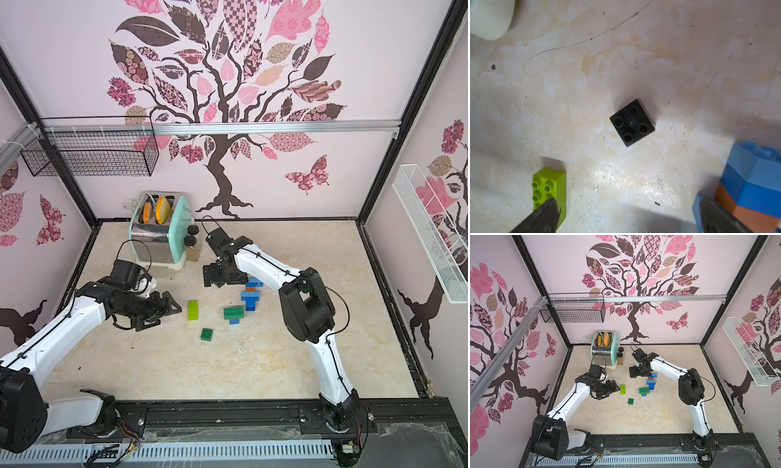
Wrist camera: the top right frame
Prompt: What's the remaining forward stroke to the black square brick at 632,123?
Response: about 5.5 cm

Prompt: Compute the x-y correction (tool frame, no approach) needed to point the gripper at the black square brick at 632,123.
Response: right 0.3 cm, up 2.9 cm

